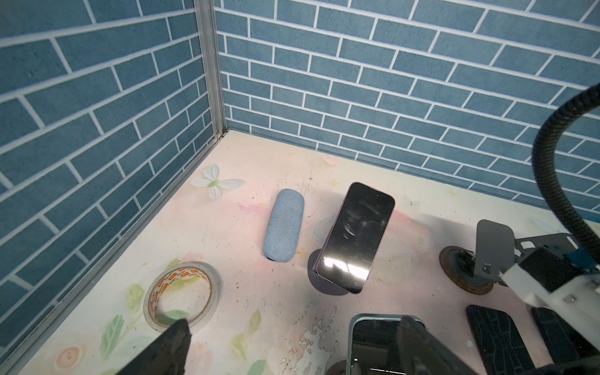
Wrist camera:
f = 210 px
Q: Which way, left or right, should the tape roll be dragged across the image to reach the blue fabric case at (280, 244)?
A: right
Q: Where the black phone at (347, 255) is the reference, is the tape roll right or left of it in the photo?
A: left
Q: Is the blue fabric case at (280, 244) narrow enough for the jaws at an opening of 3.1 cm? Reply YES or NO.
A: NO
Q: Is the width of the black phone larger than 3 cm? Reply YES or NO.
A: YES
